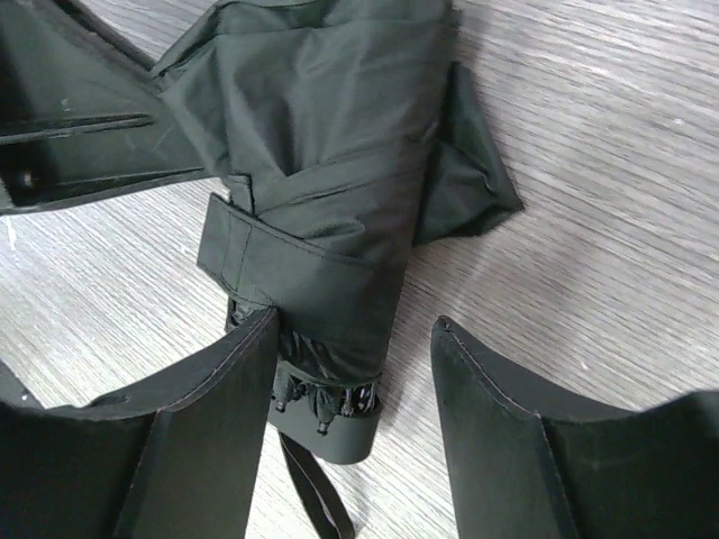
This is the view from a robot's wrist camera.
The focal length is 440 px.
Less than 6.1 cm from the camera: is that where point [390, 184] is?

No.

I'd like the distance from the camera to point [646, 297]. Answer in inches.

5.5 in.

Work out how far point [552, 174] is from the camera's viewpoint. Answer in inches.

5.8 in.

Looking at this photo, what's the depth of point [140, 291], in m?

0.248 m.

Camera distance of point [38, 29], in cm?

13.0 cm.

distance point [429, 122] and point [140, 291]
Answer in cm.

19.2 cm.

